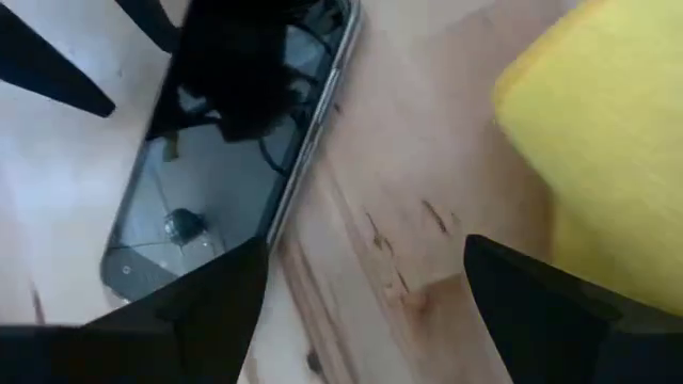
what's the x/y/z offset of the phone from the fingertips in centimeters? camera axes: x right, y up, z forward (-4.2, 6.9, 2.3)
